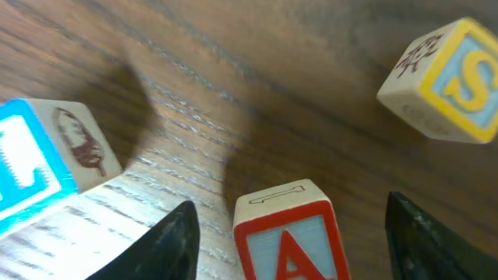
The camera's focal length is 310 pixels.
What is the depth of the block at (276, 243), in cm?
8.9
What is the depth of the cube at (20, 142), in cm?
8.1
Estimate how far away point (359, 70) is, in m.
0.123
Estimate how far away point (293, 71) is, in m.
0.120
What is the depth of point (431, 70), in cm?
9.5
